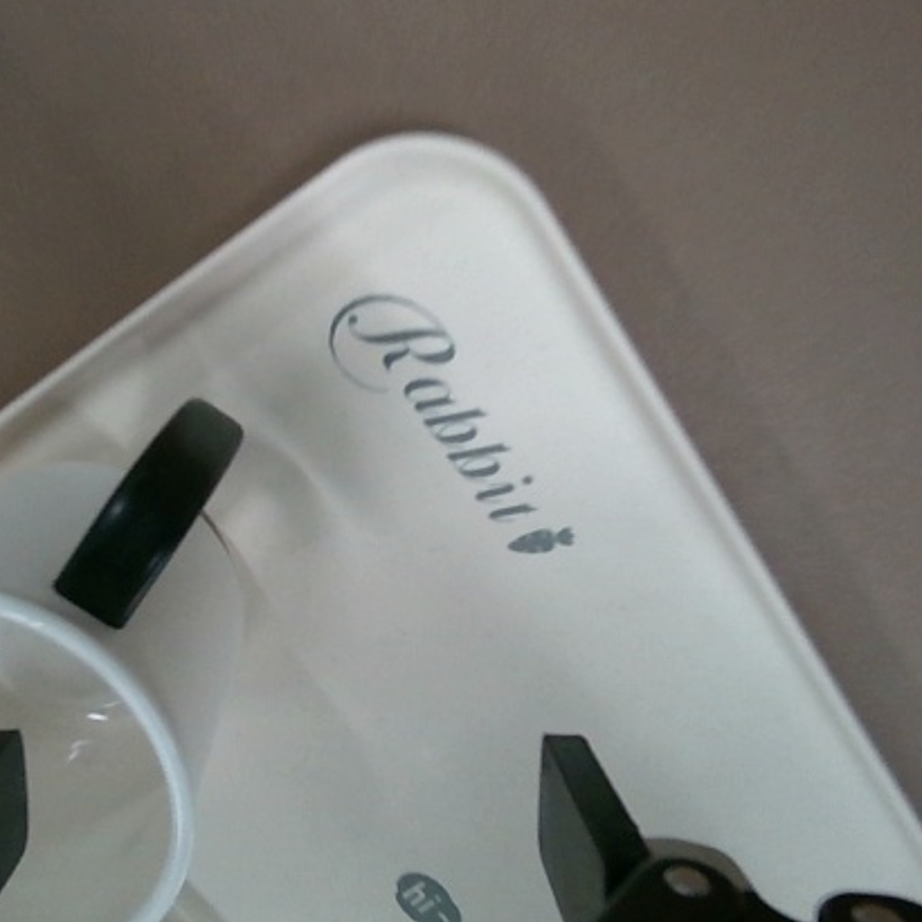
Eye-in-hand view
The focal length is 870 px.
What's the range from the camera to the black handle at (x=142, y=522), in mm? 164 millimetres
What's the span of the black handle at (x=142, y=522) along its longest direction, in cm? 5 centimetres
